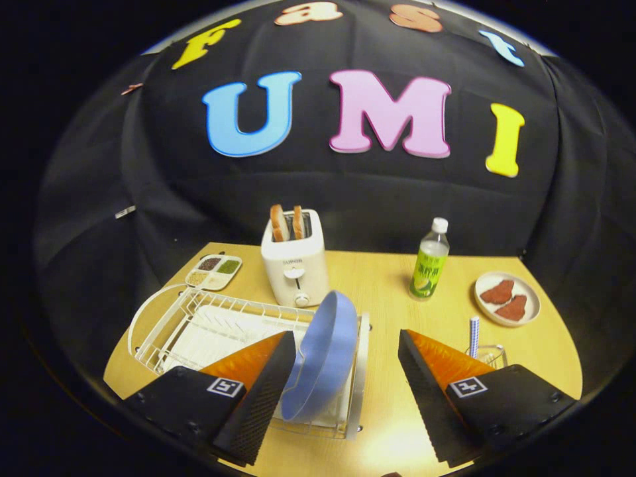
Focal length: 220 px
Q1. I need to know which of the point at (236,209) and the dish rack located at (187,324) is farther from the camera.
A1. The point at (236,209) is further away.

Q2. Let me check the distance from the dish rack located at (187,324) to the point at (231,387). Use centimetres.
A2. ~46.3 centimetres

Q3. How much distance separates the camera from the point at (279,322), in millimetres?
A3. Its depth is about 410 millimetres.

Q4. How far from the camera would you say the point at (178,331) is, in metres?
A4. Around 0.386 metres.

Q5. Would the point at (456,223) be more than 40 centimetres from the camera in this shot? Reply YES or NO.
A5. YES

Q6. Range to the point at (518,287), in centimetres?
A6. The camera is 37.0 centimetres from the point at (518,287).

